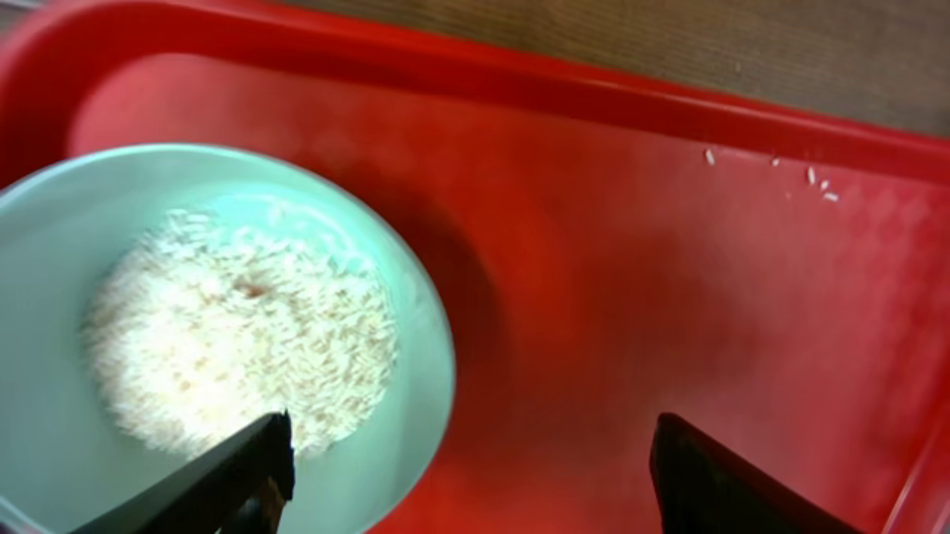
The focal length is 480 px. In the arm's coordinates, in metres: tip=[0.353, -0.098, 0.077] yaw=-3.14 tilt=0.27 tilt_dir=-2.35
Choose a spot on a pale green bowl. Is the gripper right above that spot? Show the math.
Pale green bowl: pixel (77, 209)
Where the gripper would land: (448, 365)
Offset right in the image ≈ -0.087 m
Offset up in the image ≈ 0.040 m
Image right, in the arm's axes = (cos(yaw), sin(yaw)) = (cos(-3.14), sin(-3.14)) = (-1.000, -0.002)
Image up, in the arm's axes = (-sin(yaw), cos(yaw)) = (0.002, -1.000)
Move = offset right × image right + offset up × image up = -0.087 × (-1.000, -0.002) + 0.040 × (0.002, -1.000) = (0.087, -0.040) m
Goal = tip + move = (0.353, -0.098) + (0.087, -0.040) = (0.440, -0.138) m
Distance to move = √(0.087² + (-0.040)²) = 0.096 m
Lined up (within 0.02 m)? 0.096 ≥ 0.02, so no
